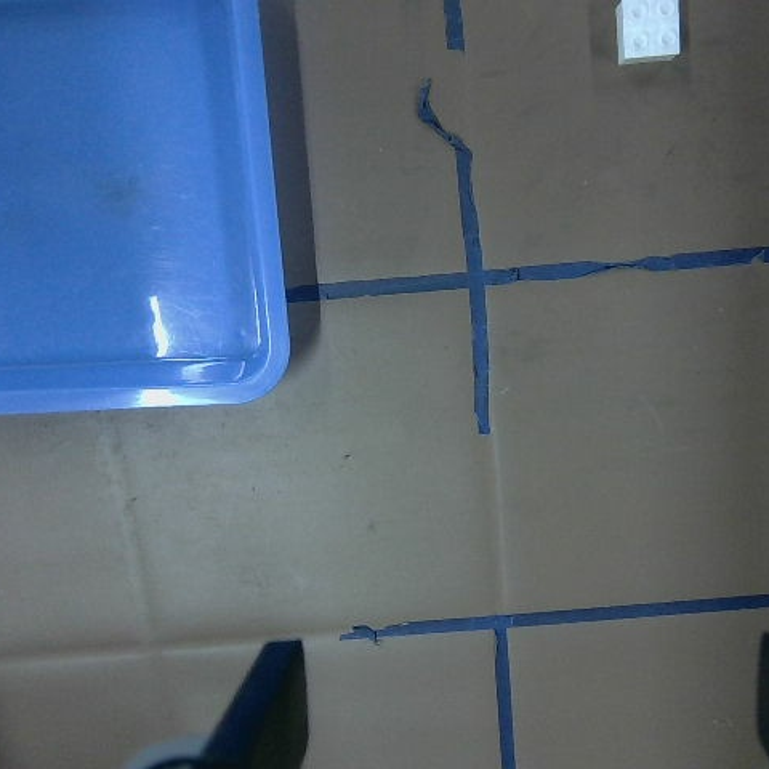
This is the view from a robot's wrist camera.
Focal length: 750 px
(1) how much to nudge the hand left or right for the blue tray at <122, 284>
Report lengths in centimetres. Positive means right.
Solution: -23.3
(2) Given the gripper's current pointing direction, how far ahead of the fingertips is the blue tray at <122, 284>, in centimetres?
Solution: 31.8
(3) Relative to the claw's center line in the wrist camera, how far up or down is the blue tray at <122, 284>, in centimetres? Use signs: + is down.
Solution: -8.6
